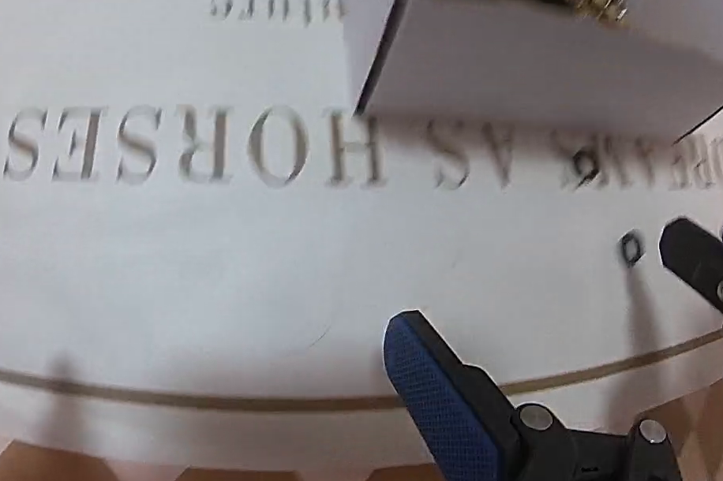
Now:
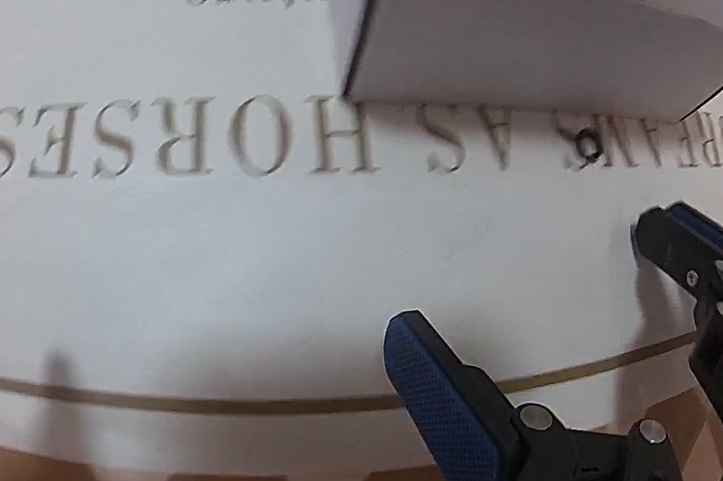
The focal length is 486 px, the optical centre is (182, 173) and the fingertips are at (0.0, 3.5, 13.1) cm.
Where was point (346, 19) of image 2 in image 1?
[364, 41]
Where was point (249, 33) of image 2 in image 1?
[268, 47]
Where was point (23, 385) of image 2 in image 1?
[40, 380]
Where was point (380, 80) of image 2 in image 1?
[394, 98]
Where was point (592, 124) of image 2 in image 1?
[590, 144]
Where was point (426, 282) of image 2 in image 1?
[430, 289]
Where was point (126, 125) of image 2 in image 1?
[149, 131]
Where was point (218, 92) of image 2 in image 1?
[238, 103]
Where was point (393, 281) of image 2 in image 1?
[399, 288]
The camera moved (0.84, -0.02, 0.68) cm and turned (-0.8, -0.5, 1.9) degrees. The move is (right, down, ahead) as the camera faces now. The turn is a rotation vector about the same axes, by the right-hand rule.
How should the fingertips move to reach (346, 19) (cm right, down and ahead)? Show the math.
In image 1: (364, 41)
Lens distortion: too large to triangulate
Depth ≈ 14.2 cm
Right of the camera ≈ 5.2 cm
Down from the camera ≈ -4.9 cm
Offset = (right, down, depth) - fingertips = (5.2, -4.9, 14.2) - (0.0, 3.5, 13.1) = (5.2, -8.4, 1.1) cm
Between the fingers? no
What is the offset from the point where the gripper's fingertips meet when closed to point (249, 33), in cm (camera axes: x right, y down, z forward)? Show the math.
In image 1: (268, 47)
Lens distortion: small
Without the rotation = (268, 47) rotated by (0.8, 0.5, -1.9) degrees = (268, 37)
Parallax in x = 268 - 249 = 19 px
Pixels from centre = 268 - 182 = 86 px
Depth = (focal length * move right - pixels from centre * move ahead) / parallax = (486 * 0.84 - 86 * 0.68) / 19 = (408.24 - 58.48) / 19 = 349.76 / 19 = 18.4 cm
Right of the camera ≈ 2.6 cm
Down from the camera ≈ -5.5 cm
Offset = (right, down, depth) - fingertips = (2.6, -5.5, 18.4) - (0.0, 3.5, 13.1) = (2.6, -9.0, 5.3) cm
Between the fingers? no
